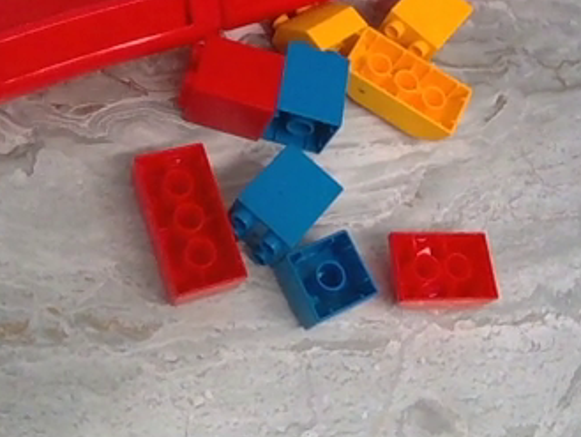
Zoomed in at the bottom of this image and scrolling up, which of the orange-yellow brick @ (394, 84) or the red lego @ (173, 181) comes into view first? the red lego
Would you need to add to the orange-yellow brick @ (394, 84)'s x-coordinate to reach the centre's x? no
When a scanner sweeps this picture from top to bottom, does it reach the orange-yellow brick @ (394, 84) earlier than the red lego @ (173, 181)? yes
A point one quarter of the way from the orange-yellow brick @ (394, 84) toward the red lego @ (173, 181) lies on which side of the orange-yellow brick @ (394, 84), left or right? left
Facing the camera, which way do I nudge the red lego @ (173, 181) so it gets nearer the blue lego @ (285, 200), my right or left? left
